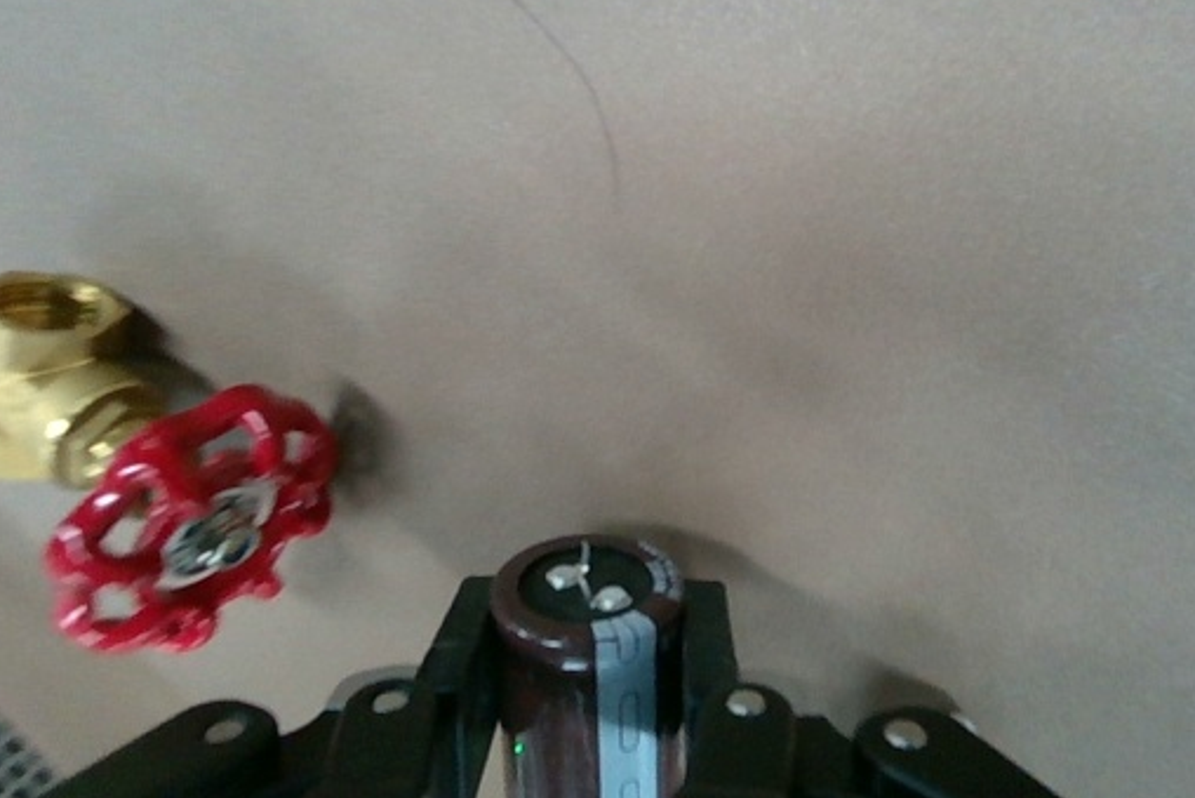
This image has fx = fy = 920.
Q: What's the range from the camera to the red handwheel?
A: Approximately 0.15 metres
Q: Set the gripper width for the red handwheel: how wide is it?
A: Approximately 0.05 metres
Q: Report the depth value at the brown electrolytic capacitor.
A: Approximately 0.14 metres
